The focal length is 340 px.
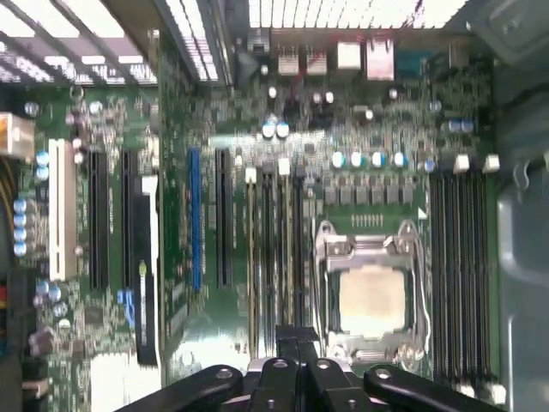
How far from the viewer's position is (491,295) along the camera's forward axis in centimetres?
23.0

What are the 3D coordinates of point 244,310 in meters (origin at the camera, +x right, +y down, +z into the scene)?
(-0.019, 0.066, 0.225)

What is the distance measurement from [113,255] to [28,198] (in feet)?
0.214

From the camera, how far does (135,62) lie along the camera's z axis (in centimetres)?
19.2

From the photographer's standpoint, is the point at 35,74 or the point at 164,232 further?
the point at 35,74

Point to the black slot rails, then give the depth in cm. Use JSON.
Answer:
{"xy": [283, 249], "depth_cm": 22.5}

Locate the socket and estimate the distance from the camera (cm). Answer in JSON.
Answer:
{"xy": [371, 296], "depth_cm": 22.1}

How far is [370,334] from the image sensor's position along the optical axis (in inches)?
8.71

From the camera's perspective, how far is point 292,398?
8.9cm

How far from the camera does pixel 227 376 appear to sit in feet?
0.335

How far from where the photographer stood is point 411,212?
0.230m

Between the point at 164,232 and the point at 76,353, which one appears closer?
the point at 164,232

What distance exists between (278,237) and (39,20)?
0.547 feet

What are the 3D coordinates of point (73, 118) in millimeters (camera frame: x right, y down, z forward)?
(-126, -58, 213)

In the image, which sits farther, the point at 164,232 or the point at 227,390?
the point at 164,232

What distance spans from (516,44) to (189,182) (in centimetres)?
19.1

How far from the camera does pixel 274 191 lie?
224mm

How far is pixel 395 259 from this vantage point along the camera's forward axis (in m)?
0.224

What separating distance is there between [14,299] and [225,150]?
0.154 m
